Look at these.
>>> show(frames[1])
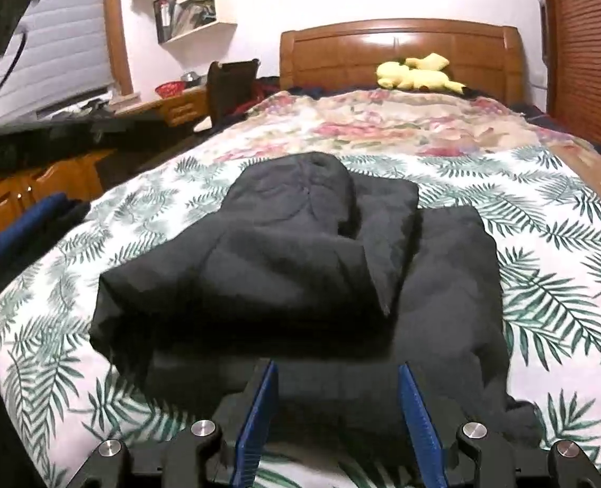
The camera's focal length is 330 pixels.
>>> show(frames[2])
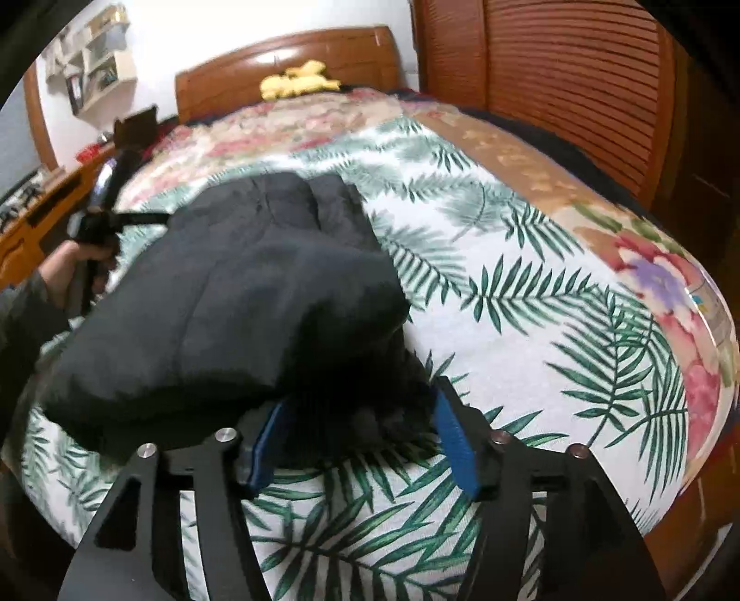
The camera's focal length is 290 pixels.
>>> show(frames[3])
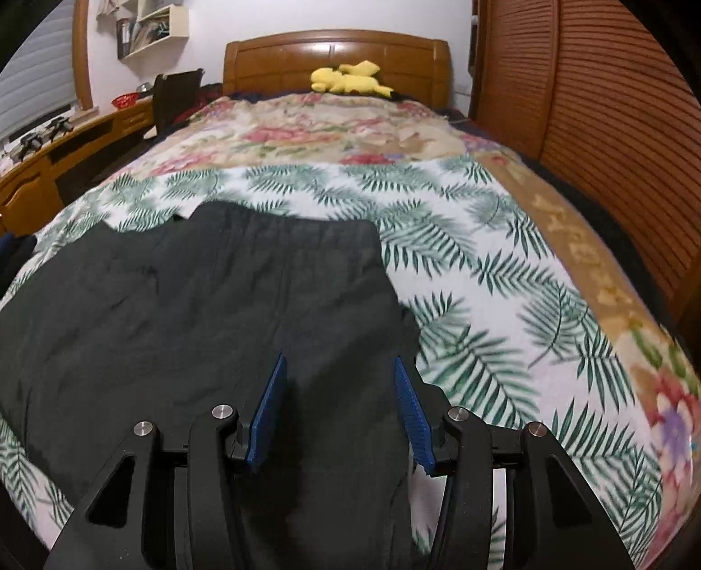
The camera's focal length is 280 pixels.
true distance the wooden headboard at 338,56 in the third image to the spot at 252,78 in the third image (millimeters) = 561
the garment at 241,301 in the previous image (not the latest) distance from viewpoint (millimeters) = 103
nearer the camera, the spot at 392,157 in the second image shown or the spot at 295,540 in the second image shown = spot at 295,540 in the second image shown
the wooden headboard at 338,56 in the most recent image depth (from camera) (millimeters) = 1260
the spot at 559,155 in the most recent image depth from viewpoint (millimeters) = 578
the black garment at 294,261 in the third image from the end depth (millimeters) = 159
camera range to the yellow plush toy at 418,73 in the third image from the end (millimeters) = 1459
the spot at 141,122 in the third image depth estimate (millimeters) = 1141
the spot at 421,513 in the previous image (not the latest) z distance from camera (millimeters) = 103
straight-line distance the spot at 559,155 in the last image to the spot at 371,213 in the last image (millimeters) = 686
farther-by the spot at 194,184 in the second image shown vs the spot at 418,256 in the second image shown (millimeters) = 320
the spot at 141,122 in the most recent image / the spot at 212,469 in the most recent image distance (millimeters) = 1991
